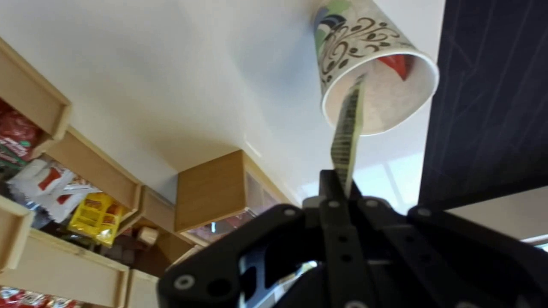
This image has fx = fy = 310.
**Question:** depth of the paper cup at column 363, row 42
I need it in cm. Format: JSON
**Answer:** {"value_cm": 22.2}

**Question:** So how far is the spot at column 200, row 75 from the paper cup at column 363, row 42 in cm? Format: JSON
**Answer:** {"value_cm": 18.3}

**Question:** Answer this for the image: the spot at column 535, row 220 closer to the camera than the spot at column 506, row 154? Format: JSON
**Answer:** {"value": false}

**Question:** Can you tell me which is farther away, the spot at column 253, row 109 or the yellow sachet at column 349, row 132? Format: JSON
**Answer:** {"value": "spot at column 253, row 109"}

